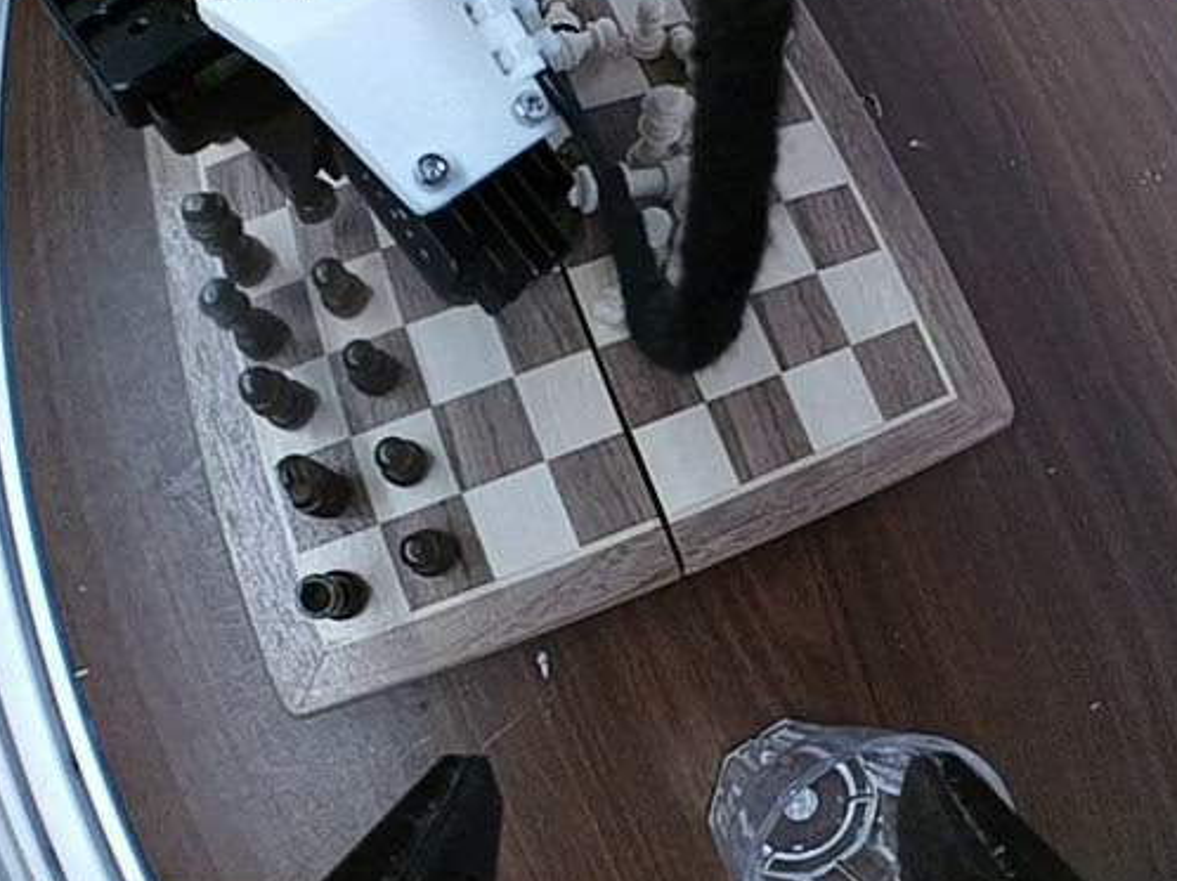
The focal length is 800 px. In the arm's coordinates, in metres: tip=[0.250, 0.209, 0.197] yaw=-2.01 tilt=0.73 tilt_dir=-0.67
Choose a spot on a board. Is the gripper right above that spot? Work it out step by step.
Board: pixel (596, 475)
Going straight down, the gripper lands at: (596, 680)
Error right in the image ≈ -0.001 m
Error up in the image ≈ 0.070 m
Image right, in the arm's axes = (cos(yaw), sin(yaw)) = (cos(-2.01), sin(-2.01)) = (-0.425, -0.905)
Image up, in the arm's axes = (-sin(yaw), cos(yaw)) = (0.905, -0.425)
Move = error right × image right + error up × image up = -0.001 × (-0.425, -0.905) + 0.070 × (0.905, -0.425) = (0.064, -0.029) m
Target = tip + move = (0.250, 0.209) + (0.064, -0.029) = (0.314, 0.180) m
Distance to move = √(0.064² + (-0.029)²) = 0.070 m
Lined up (within 0.02 m)? 0.070 ≥ 0.02, so no
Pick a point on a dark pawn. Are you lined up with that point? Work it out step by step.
Dark pawn: pixel (277, 397)
Going straight down, the gripper lands at: (596, 680)
Error right in the image ≈ -0.102 m
Error up in the image ≈ 0.086 m
Image right, in the arm's axes = (cos(yaw), sin(yaw)) = (cos(-2.01), sin(-2.01)) = (-0.425, -0.905)
Image up, in the arm's axes = (-sin(yaw), cos(yaw)) = (0.905, -0.425)
Move = error right × image right + error up × image up = -0.102 × (-0.425, -0.905) + 0.086 × (0.905, -0.425) = (0.121, 0.056) m
Target = tip + move = (0.250, 0.209) + (0.121, 0.056) = (0.371, 0.265) m
Distance to move = √(0.121² + 0.056²) = 0.133 m
Lined up (within 0.02 m)? 0.133 ≥ 0.02, so no
